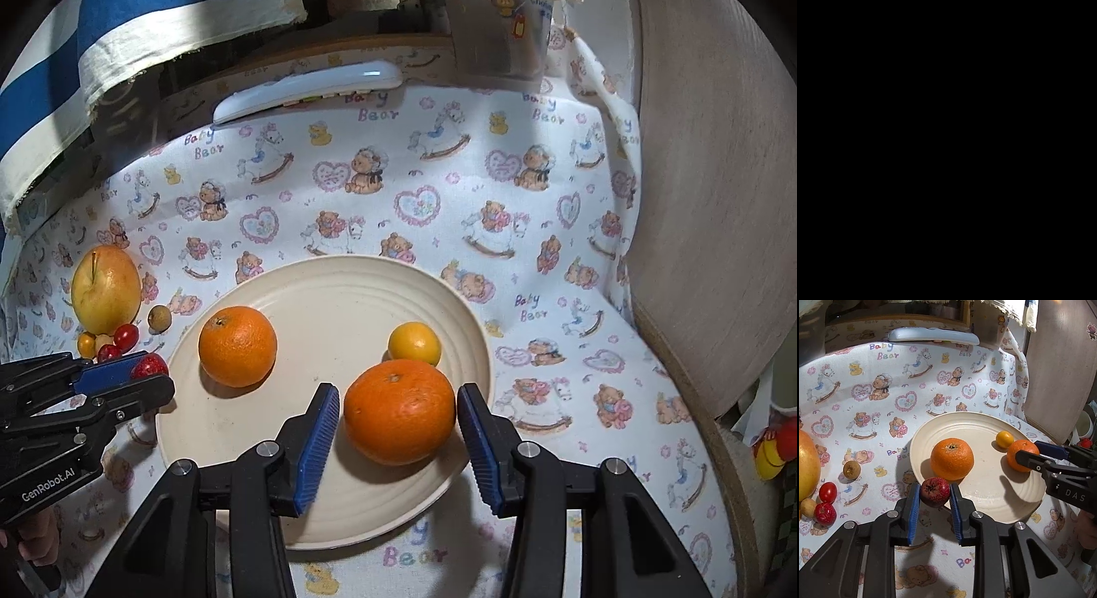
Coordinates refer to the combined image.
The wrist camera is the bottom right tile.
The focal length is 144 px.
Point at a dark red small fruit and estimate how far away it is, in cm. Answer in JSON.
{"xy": [935, 492], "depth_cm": 11.0}
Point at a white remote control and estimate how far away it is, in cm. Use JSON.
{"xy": [934, 335], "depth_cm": 14.8}
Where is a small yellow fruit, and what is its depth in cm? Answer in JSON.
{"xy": [1004, 439], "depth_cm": 20.3}
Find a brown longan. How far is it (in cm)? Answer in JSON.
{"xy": [852, 469], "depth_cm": 15.2}
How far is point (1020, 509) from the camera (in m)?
0.135
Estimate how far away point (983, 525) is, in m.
0.068
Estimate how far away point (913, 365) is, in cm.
17.2
